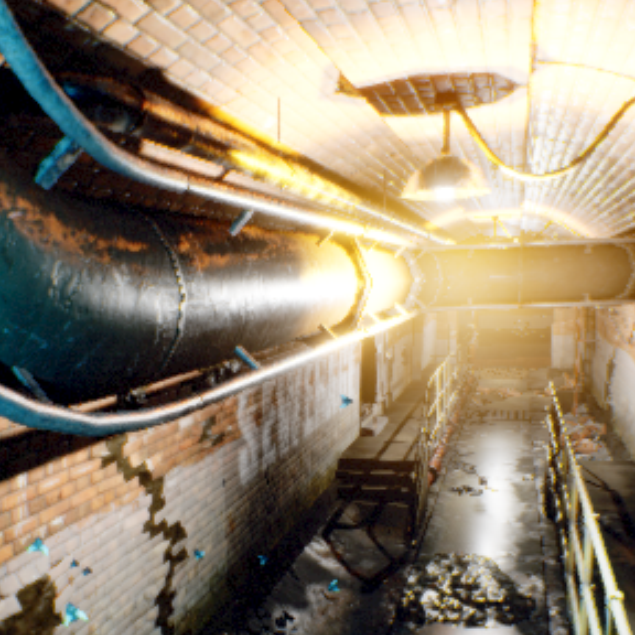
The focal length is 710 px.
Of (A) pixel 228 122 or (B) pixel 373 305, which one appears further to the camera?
(B) pixel 373 305

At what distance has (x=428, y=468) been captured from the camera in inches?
475

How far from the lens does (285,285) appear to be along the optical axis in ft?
7.95

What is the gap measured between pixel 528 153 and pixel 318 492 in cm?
560

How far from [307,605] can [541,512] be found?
5054 millimetres

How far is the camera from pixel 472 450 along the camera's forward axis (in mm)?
15609

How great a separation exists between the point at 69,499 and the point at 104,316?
3.31m

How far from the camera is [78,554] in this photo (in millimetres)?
4307

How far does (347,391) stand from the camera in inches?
468

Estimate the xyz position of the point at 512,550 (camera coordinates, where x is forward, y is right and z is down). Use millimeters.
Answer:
(9724, 2751, 3333)

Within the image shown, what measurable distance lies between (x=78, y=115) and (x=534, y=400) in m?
21.2

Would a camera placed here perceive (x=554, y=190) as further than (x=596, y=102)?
Yes

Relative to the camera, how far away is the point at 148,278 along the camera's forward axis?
1520 millimetres

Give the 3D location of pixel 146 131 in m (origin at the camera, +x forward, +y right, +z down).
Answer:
(2.27, -0.53, -0.55)

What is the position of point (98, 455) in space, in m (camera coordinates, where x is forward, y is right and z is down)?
(4.48, -1.45, 0.92)

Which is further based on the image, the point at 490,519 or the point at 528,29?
the point at 490,519

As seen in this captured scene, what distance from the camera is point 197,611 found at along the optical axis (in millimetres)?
6013

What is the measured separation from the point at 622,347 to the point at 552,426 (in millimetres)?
4693

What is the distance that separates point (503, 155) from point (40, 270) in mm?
5306

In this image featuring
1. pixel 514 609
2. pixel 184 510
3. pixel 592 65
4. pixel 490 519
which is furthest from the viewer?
pixel 490 519

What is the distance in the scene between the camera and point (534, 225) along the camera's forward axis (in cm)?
1573

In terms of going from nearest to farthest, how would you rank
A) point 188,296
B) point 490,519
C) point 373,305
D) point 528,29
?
point 188,296, point 528,29, point 373,305, point 490,519

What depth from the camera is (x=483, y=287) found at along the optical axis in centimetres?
620
